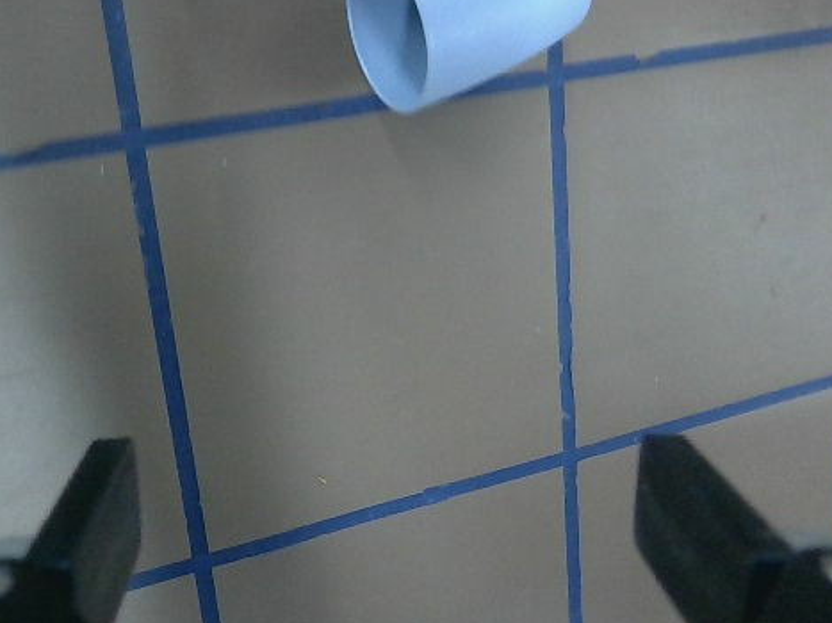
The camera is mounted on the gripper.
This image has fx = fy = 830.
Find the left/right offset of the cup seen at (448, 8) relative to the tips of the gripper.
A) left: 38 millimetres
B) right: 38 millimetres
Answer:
B)
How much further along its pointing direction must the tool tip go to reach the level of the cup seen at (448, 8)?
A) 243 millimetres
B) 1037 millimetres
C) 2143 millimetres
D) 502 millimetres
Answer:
A)
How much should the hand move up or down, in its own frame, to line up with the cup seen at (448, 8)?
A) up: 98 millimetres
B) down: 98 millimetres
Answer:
A)
